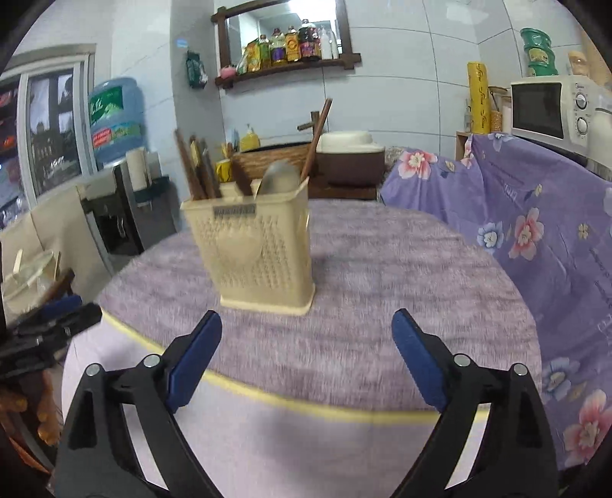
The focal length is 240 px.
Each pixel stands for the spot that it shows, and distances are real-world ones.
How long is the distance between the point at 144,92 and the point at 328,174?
3.171 ft

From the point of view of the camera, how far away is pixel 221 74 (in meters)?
0.920

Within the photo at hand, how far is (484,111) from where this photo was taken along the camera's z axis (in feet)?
2.218

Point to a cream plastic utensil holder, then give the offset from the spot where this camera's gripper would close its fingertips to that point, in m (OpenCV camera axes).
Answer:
[252,249], offset (-0.060, -0.034, 0.120)

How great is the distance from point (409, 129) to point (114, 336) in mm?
1328

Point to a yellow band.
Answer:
[306, 406]

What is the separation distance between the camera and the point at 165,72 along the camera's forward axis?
0.675 meters

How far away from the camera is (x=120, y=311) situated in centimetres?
30.7

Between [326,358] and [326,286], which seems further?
[326,286]

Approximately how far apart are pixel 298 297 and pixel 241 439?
17.6cm

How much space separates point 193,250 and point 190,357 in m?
0.451

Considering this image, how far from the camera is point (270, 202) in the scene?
0.215m

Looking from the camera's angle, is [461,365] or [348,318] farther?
[348,318]

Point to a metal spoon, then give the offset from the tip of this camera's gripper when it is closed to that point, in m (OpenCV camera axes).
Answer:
(277, 177), offset (-0.029, -0.101, 0.081)

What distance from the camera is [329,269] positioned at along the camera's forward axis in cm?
36.7

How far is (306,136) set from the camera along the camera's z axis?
1.123m

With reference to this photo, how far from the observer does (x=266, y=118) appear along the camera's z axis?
1106 mm

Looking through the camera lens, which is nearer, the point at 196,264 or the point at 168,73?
the point at 196,264

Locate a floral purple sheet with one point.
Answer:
(536, 229)

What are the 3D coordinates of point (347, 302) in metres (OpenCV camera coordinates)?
(0.053, 0.072, 0.297)

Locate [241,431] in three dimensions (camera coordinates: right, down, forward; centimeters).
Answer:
(-5.9, 16.5, 15.8)
